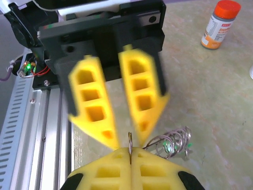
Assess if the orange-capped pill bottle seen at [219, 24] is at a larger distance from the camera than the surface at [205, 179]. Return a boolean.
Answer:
true
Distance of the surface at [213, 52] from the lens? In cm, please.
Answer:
42.0
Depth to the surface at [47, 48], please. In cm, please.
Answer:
10.7
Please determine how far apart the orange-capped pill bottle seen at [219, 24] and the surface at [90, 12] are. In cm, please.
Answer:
36.6
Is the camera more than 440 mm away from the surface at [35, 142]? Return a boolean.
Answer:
false
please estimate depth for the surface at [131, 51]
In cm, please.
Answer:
10.3
